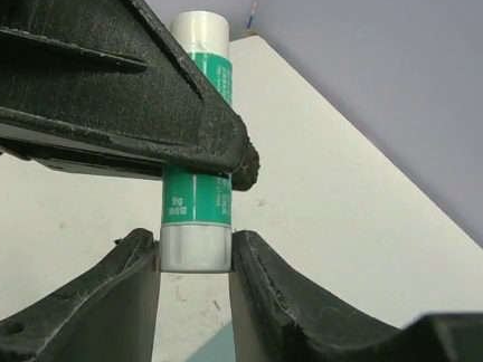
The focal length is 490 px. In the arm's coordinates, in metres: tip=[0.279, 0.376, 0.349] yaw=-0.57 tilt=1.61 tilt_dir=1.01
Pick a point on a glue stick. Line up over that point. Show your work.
Glue stick: at (197, 193)
Going straight down, the gripper lands at: (192, 241)
Offset right in the image ≈ -0.003 m
Offset up in the image ≈ -0.005 m (as if seen from straight overhead; perspective puts the point's pixel above the landing spot)
Image right, in the arm's axes = (cos(yaw), sin(yaw)) = (cos(-0.57), sin(-0.57)) = (0.842, -0.540)
Image up, in the arm's axes = (-sin(yaw), cos(yaw)) = (0.540, 0.842)
Move = offset right · image right + offset up · image up = -0.003 · (0.842, -0.540) + (-0.005) · (0.540, 0.842) = (-0.005, -0.003) m
Target = tip + move = (0.279, 0.376) + (-0.005, -0.003) = (0.274, 0.373) m
Length of the move = √((-0.005)² + (-0.003)²) = 0.006 m
Lined up already (within 0.02 m)? 0.006 < 0.02, so yes
